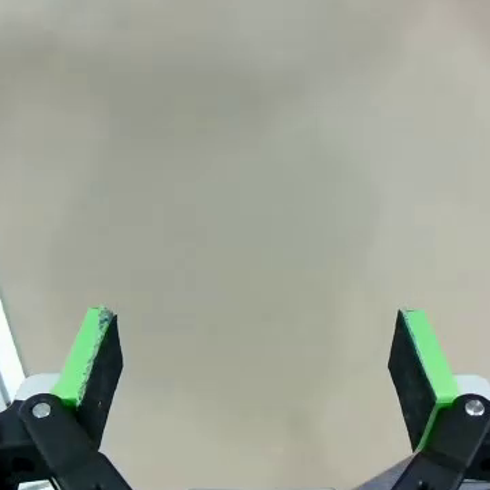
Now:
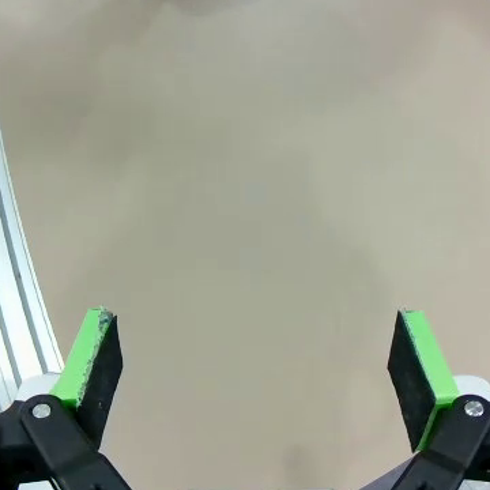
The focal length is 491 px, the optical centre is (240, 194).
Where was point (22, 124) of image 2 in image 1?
out of view
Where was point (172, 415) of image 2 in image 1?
[135, 433]
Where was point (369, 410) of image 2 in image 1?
[329, 433]
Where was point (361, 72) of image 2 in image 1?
[346, 64]
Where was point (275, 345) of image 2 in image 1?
[238, 366]
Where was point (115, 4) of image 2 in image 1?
out of view
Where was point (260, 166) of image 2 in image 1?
[232, 172]
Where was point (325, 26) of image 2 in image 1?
[312, 9]
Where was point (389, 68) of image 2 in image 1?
[378, 59]
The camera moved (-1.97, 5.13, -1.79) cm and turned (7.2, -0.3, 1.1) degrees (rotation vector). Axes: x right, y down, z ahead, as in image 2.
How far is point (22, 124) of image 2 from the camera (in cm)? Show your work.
Match in image 1: out of view, so can't triangulate
Depth by eye: about 39.6 cm
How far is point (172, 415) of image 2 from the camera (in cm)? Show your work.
Match in image 1: (135, 433)
Lens distortion: too large to triangulate
Depth by eye: about 27.9 cm
